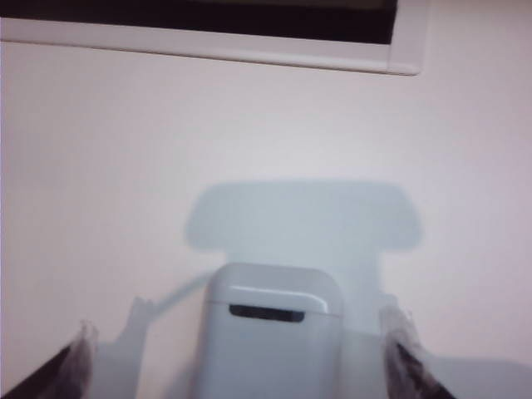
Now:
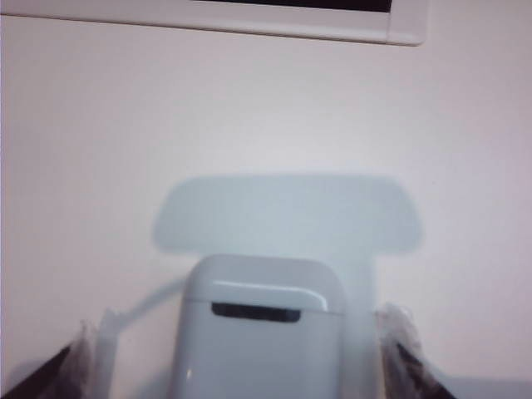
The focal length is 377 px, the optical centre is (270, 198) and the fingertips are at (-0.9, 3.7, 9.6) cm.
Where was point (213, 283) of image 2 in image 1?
[230, 287]
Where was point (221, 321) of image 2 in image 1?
[237, 320]
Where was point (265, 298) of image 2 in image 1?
[274, 301]
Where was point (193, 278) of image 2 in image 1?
[213, 284]
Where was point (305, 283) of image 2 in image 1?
[308, 289]
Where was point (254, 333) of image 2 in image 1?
[265, 331]
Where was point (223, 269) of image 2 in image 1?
[239, 276]
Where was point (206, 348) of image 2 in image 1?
[224, 344]
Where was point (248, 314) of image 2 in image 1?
[260, 315]
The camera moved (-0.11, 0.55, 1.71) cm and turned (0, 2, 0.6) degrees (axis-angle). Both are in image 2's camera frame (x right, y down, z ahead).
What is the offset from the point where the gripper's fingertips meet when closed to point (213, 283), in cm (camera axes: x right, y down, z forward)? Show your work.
Match in image 1: (230, 287)
Lens distortion: small
With the camera's turn undone = (230, 287) rotated by (0, -2, -0.6) degrees = (218, 288)
Disparity in x = 218 - 213 = 5 px, too small to triangulate
Depth by eye: about 9.7 cm
Right of the camera = (x - centre x) * depth / focal length = (213 - 270) * 9.7 / 377 = -1.5 cm
Down from the camera = (y - centre y) * depth / focal length = (283 - 198) * 9.7 / 377 = 2.2 cm
Offset = (right, down, depth) - fingertips = (-1.5, 2.2, 9.7) - (-0.9, 3.7, 9.6) = (-0.6, -1.5, 0.1) cm
Between the fingers? maybe
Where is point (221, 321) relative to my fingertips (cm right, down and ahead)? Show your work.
Match in image 1: (237, 320)
Lens distortion: small
With the camera's turn undone = (237, 320) rotated by (0, -2, -0.6) degrees = (225, 321)
Disparity in x = 225 - 221 = 4 px, too small to triangulate
Depth by eye: about 9.3 cm
Right of the camera = (x - centre x) * depth / focal length = (221 - 270) * 9.3 / 377 = -1.2 cm
Down from the camera = (y - centre y) * depth / focal length = (321 - 198) * 9.3 / 377 = 3.0 cm
Offset = (right, down, depth) - fingertips = (-1.2, 3.0, 9.3) - (-0.9, 3.7, 9.6) = (-0.3, -0.7, -0.3) cm
Between the fingers? yes
